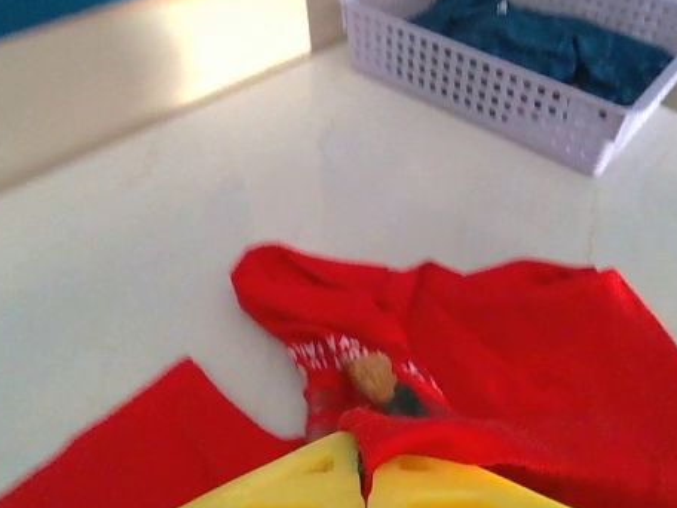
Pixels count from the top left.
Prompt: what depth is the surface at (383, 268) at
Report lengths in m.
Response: It's about 0.456 m away.

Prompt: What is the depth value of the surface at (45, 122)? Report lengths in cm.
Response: Somewhere near 53.9 cm.

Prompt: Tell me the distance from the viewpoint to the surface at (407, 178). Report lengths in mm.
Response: Depth: 549 mm.

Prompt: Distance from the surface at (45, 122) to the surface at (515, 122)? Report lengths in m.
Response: About 0.443 m.

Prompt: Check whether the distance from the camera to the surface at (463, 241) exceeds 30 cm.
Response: yes

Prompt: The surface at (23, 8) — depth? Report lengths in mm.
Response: I'd estimate 474 mm.

